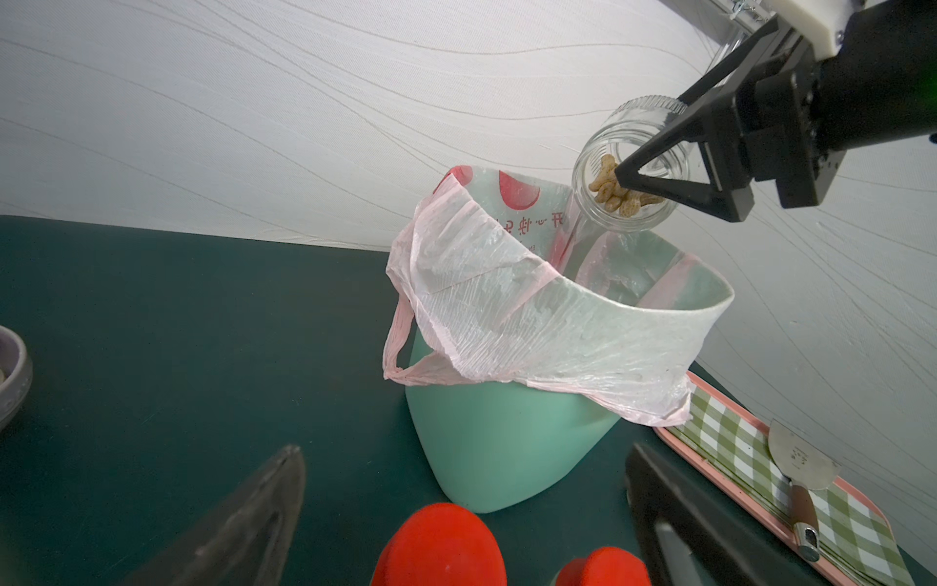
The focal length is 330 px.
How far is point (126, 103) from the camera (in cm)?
38.9
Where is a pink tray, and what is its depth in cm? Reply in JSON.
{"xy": [776, 526], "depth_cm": 40.1}
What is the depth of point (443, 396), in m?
0.291
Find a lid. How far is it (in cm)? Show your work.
Position in the image: (444, 550)
Edge pixels: (387, 544), (497, 544)
Apparent size = 497 − 387 = 110 px
Physical size ≈ 6.0 cm
Distance = focal length × physical size / apparent size = 330 × 6.0 / 110 = 18.0 cm
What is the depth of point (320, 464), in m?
0.312
